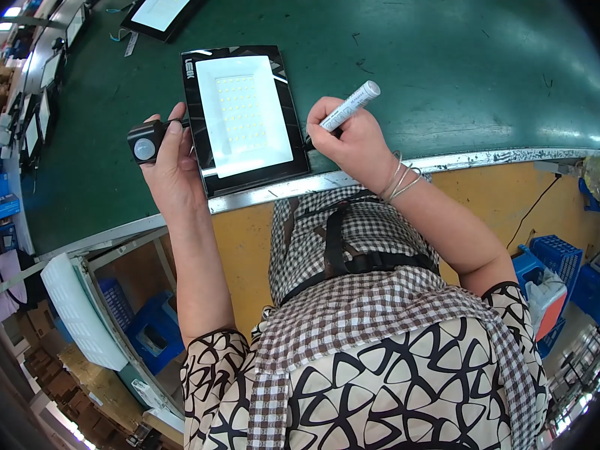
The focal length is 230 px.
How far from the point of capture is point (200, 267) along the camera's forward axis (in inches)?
9.80

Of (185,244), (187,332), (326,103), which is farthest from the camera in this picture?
(187,332)

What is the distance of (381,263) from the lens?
26.3 cm

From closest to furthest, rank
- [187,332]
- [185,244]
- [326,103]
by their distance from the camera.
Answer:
1. [326,103]
2. [185,244]
3. [187,332]

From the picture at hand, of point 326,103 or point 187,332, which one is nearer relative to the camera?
point 326,103

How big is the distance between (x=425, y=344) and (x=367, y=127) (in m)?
0.20

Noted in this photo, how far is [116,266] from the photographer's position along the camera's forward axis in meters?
1.51

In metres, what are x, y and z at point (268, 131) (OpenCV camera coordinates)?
(-0.038, -0.115, 0.264)

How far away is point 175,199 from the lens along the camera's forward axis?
20.6 centimetres

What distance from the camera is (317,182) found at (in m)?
0.30

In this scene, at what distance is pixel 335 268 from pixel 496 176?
4.331 ft

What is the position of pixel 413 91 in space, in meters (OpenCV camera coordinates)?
(0.162, -0.187, 0.256)

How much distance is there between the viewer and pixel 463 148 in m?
0.27

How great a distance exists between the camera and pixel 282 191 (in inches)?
11.99

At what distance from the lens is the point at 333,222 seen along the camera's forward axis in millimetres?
345

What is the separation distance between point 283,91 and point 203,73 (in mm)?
103

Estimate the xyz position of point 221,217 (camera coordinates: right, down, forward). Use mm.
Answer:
(-412, -38, 1167)

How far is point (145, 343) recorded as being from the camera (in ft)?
3.23

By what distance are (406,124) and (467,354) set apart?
0.28m

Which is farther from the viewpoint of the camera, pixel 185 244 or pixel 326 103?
pixel 185 244

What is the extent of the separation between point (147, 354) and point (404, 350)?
56.42 inches

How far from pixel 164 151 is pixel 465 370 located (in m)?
0.33
